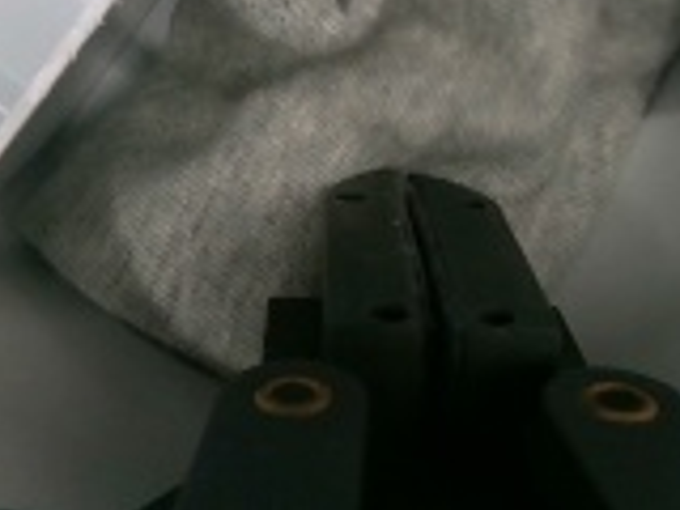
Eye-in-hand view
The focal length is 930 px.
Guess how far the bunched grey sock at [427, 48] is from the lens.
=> The bunched grey sock at [427, 48] sits about 10.0 cm away.
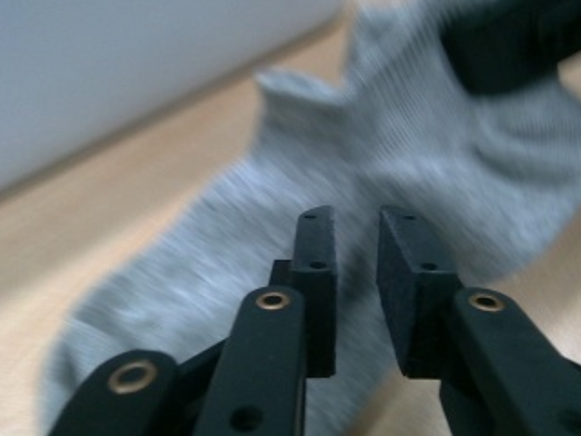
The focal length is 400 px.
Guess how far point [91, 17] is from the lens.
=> Point [91, 17] sits about 13.3 cm away.
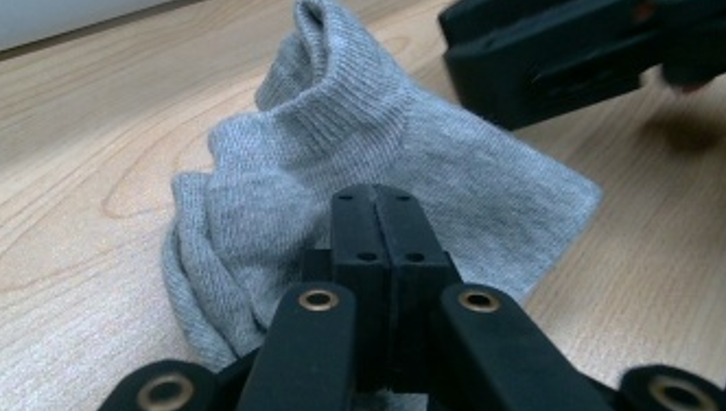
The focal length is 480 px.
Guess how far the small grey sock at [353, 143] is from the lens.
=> The small grey sock at [353, 143] sits about 9.9 cm away.
